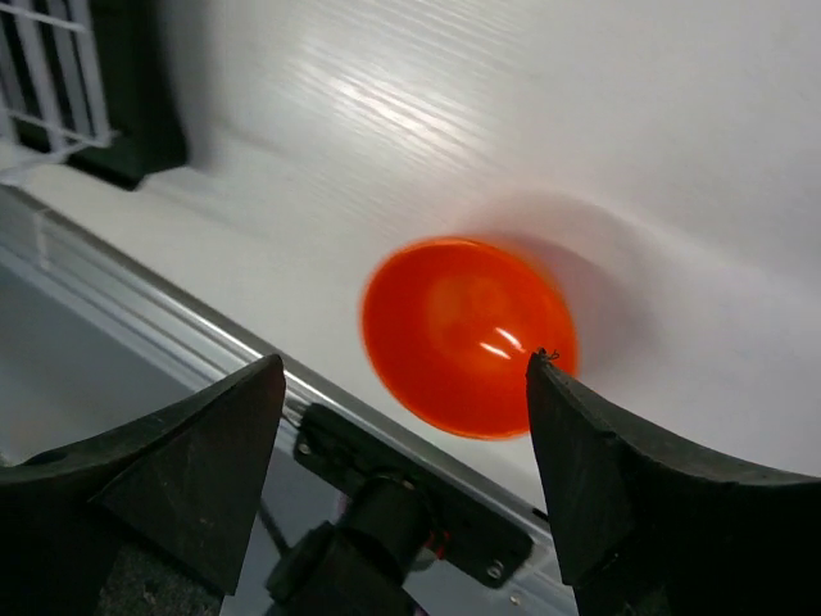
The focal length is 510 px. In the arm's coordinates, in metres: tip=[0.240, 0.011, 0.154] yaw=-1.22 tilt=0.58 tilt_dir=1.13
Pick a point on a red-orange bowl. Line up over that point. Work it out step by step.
Red-orange bowl: at (457, 311)
Spot straight below the gripper: (499, 258)
Gap right in the picture: about -0.029 m
Gap up in the picture: about -0.045 m
Picture right, in the arm's axes = (cos(yaw), sin(yaw)) = (cos(-1.22), sin(-1.22)) = (0.344, -0.939)
Picture up, in the arm's axes = (-sin(yaw), cos(yaw)) = (0.939, 0.344)
Move = gap right * picture right + gap up * picture up = -0.029 * (0.344, -0.939) + (-0.045) * (0.939, 0.344) = (-0.052, 0.012) m
Goal = tip + move = (0.240, 0.011) + (-0.052, 0.012) = (0.188, 0.023) m
Length of the move = sqrt((-0.052)^2 + 0.012^2) = 0.053 m
Lined up before moving (within 0.02 m)? 0.053 >= 0.02, so no
